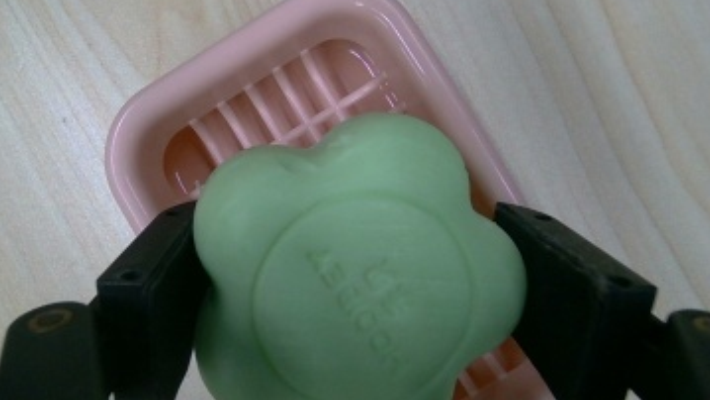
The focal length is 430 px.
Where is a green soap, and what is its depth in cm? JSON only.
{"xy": [364, 298], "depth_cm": 6.9}
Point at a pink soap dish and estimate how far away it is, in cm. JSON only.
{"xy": [331, 60], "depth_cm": 11.7}
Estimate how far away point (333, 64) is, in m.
0.117
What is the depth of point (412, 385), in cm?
7.0
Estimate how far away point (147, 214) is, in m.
0.105
